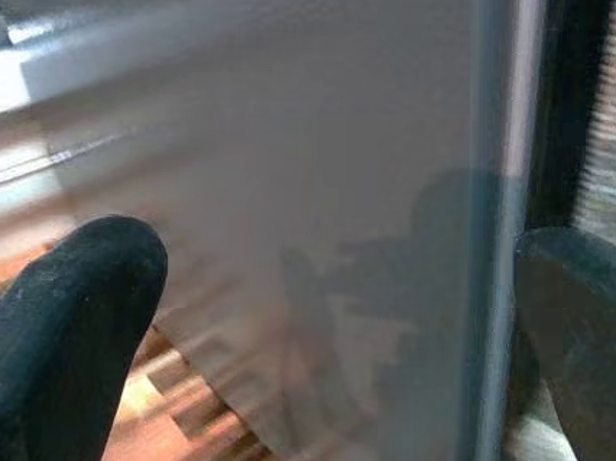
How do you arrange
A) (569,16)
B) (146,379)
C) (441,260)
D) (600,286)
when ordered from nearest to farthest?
1. (600,286)
2. (569,16)
3. (441,260)
4. (146,379)

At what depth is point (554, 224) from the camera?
11.4 centimetres

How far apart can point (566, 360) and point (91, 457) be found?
0.07 metres

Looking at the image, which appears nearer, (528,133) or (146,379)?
(528,133)

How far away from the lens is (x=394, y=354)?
0.18 metres

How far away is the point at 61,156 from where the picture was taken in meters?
0.44

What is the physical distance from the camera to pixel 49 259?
7.7 cm

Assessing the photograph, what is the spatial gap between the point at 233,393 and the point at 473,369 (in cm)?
19.5

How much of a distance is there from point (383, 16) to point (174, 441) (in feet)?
0.90

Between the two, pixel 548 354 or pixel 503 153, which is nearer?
pixel 548 354

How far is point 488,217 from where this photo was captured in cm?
12.7

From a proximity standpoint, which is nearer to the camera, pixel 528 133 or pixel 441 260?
pixel 528 133

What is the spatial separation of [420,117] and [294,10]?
4.4 centimetres

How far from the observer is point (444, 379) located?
0.17 meters

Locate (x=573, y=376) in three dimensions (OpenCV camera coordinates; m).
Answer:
(0.038, 0.021, 0.086)

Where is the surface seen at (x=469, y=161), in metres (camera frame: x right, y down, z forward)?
(0.033, -0.015, 0.124)

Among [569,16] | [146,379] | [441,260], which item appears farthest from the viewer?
[146,379]

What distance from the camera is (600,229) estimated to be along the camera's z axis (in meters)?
0.11

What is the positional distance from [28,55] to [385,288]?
0.34 m

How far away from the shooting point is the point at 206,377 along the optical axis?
35.4 centimetres

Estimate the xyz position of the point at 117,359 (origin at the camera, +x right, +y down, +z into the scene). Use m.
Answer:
(-0.027, 0.018, 0.084)

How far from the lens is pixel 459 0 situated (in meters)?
0.11
